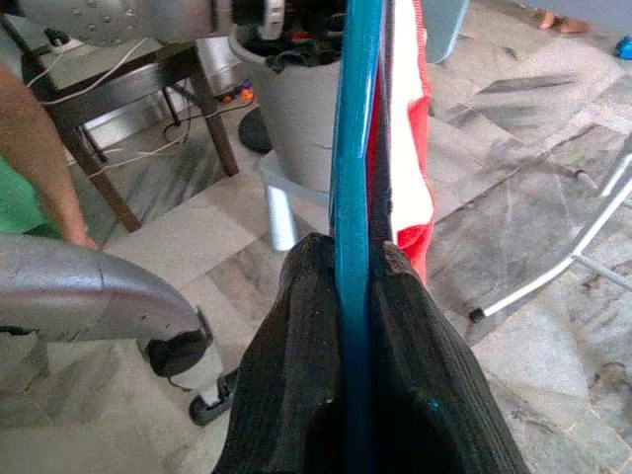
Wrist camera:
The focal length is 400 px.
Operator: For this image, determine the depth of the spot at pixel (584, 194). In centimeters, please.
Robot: Maybe 105.8 cm.
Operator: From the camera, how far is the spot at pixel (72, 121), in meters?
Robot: Approximately 0.861 m.
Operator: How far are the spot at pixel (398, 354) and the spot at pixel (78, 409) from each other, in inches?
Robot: approx 40.9 in
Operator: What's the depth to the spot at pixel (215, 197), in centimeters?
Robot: Approximately 120.1 cm.
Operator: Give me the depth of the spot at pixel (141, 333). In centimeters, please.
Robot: Roughly 45.1 cm.
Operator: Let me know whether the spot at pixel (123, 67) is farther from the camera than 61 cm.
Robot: yes
